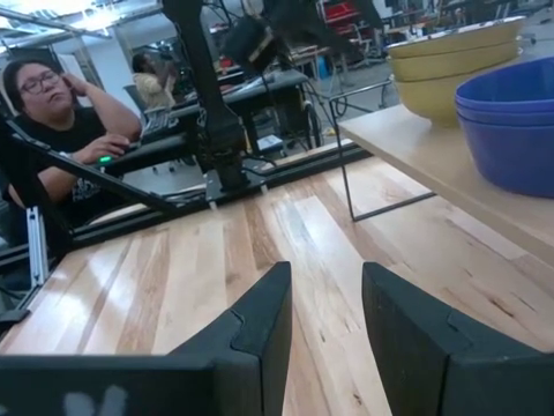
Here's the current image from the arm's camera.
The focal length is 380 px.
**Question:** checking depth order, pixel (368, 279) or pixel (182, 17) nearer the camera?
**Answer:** pixel (368, 279)

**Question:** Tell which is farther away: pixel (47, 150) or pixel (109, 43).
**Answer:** pixel (109, 43)

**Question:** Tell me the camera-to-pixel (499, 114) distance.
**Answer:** ~191 mm

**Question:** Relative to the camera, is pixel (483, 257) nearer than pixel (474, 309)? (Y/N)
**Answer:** N

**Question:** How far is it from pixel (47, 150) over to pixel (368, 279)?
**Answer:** ~762 mm

